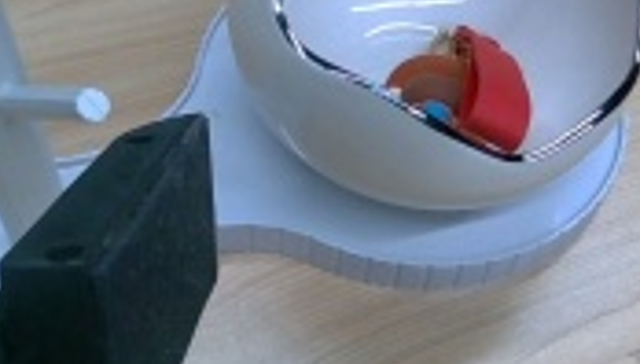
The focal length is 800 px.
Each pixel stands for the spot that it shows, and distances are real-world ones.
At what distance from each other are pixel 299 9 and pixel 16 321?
0.227 metres

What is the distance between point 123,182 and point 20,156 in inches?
5.71

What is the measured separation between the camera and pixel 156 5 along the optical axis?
34.6 cm

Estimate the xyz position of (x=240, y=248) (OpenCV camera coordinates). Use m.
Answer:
(-0.026, 0.022, 0.275)

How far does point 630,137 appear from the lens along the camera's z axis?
1.038 feet

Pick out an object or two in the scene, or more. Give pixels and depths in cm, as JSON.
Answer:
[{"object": "egg-shaped bowl", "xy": [439, 31], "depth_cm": 29.8}]

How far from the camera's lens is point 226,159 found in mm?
282

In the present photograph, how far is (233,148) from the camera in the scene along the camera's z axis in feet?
0.935

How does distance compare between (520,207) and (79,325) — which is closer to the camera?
(79,325)

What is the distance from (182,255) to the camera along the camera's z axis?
0.092m

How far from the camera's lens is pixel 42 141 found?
0.221 metres

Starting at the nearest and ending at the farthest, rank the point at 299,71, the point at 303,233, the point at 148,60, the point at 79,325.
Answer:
the point at 79,325 → the point at 299,71 → the point at 303,233 → the point at 148,60

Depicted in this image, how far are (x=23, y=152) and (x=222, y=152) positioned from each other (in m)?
0.080

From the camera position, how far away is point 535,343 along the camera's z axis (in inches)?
10.36

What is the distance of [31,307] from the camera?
72mm

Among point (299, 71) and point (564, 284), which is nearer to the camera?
point (299, 71)

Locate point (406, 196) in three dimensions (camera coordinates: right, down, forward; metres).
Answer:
(0.026, 0.004, 0.235)

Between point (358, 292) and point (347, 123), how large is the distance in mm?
76
